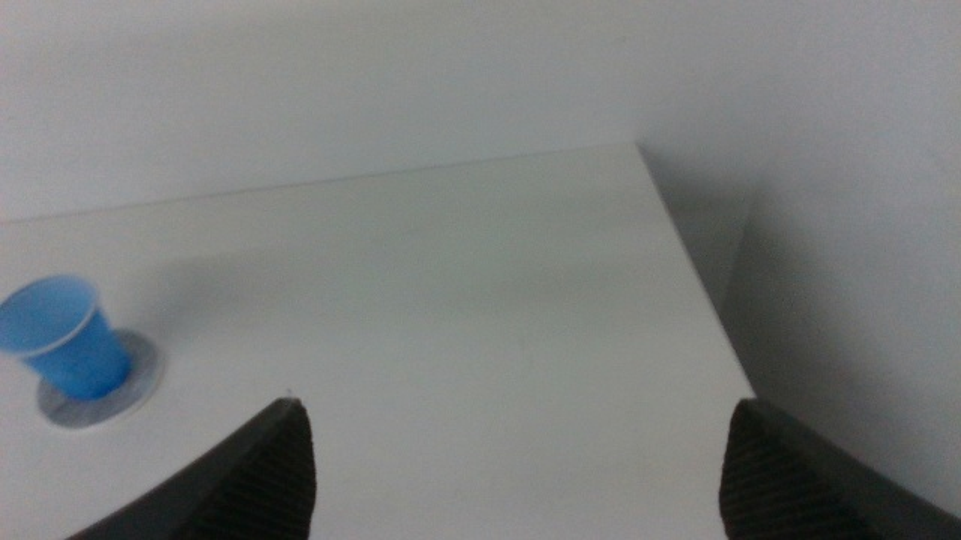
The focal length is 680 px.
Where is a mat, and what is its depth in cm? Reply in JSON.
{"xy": [140, 375], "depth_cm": 52.4}
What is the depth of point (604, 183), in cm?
65.6
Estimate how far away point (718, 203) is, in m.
0.756
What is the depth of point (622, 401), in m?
0.483
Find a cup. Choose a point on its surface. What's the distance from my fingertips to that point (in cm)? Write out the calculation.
Where the fingertips would meet: at (512, 456), depth: about 11.9 cm
Cup: at (63, 338), depth: about 46.2 cm
Ahead = object depth - fingertip depth = 46.2 - 11.9 = 34.3 cm
Right of the fingertips: about -28.3 cm
Down from the fingertips: about 1.2 cm
Distance = sqrt(ahead^2 + right^2 + down^2) = sqrt(34.3^2 + (-28.3)^2 + 1.2^2) = 44.5 cm
